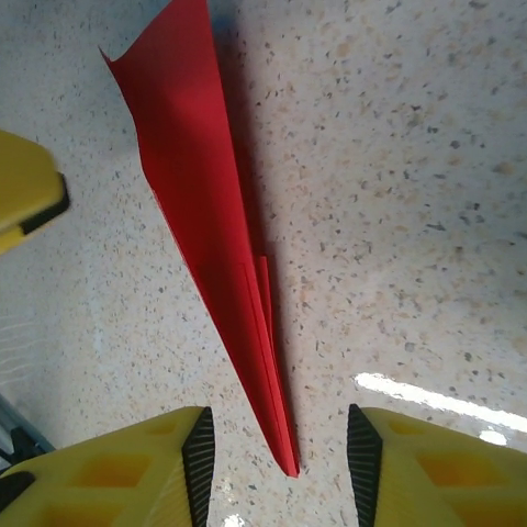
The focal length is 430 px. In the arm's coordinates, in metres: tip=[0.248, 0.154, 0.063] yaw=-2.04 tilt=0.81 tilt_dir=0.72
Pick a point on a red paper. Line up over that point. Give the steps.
Red paper: pixel (167, 76)
Spot straight below the gripper: (411, 353)
Gap right in the image ≈ -0.110 m
Gap up in the image ≈ 0.099 m
Image right, in the arm's axes = (cos(yaw), sin(yaw)) = (cos(-2.04), sin(-2.04)) = (-0.452, -0.892)
Image up, in the arm's axes = (-sin(yaw), cos(yaw)) = (0.892, -0.452)
Move = gap right × image right + gap up × image up = -0.110 × (-0.452, -0.892) + 0.099 × (0.892, -0.452) = (0.138, 0.053) m
New position = tip + move = (0.248, 0.154) + (0.138, 0.053) = (0.386, 0.207) m
Length of the move = √(0.138² + 0.053²) = 0.148 m
Lined up before moving (within 0.02 m)? 0.148 ≥ 0.02, so no
